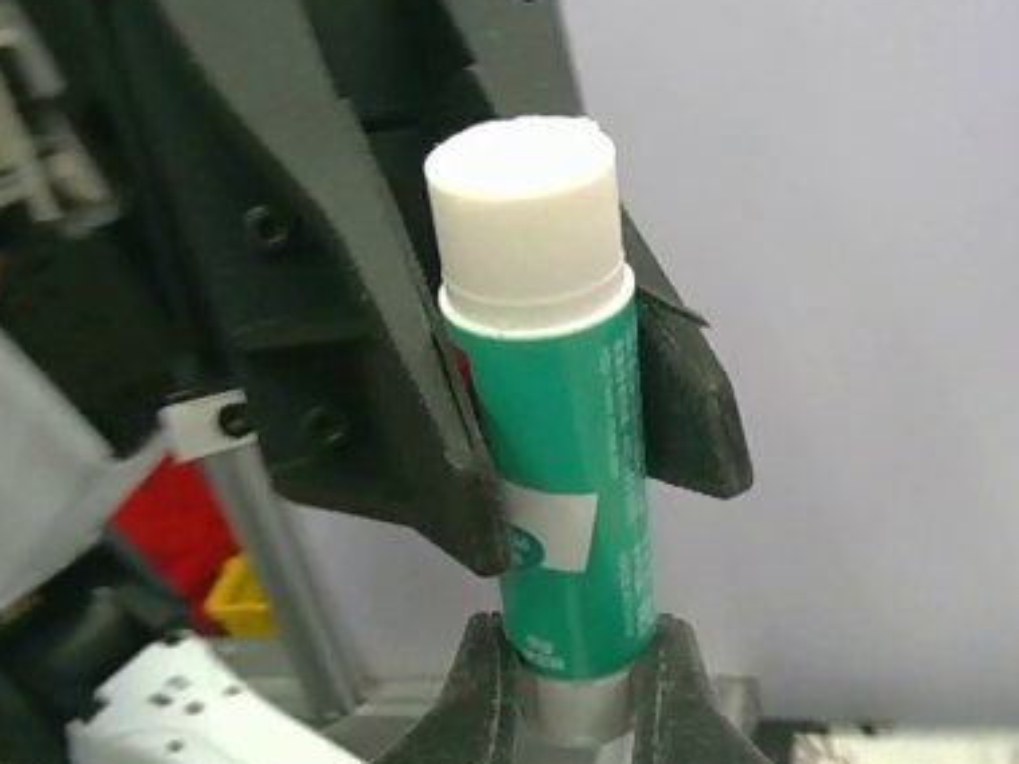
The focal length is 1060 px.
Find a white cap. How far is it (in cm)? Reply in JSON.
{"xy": [522, 189], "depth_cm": 8.9}
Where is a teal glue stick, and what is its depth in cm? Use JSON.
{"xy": [536, 299], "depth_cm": 9.5}
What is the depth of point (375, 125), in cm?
16.1
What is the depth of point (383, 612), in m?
0.744
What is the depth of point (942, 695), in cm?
68.9
